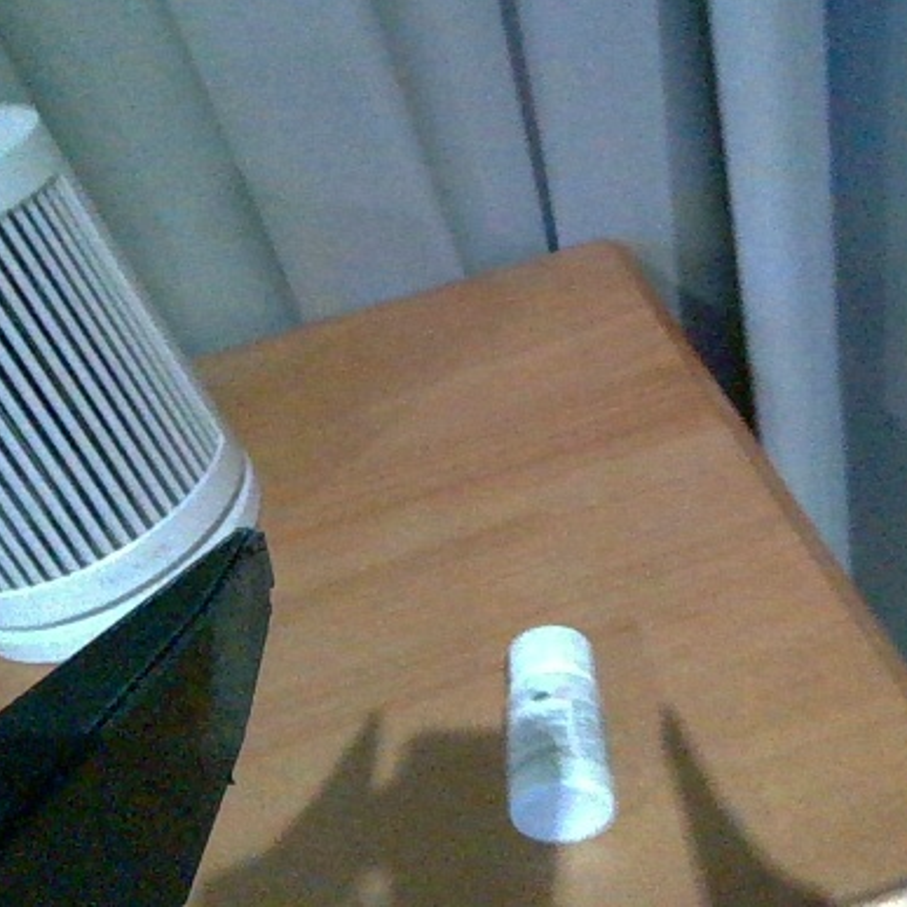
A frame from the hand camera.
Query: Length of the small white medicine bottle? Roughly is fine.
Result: The actual length of the small white medicine bottle is close to 6 cm.
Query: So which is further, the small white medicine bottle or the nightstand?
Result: Seen from the camera, of the small white medicine bottle and the nightstand the further one is the nightstand.
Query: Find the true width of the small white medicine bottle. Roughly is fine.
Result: The estimated width of the small white medicine bottle is 3 cm.
